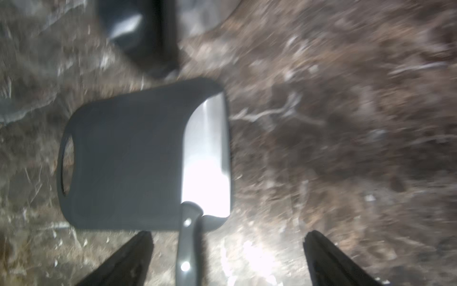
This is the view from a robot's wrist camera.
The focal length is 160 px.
Q: which way to nudge the arm for the cutting board at (126,131), left or right
A: Hmm, left.
Q: How far past the fingertips, in the pointing direction, is the cutting board at (126,131)?
A: I'd say 16.3 centimeters.
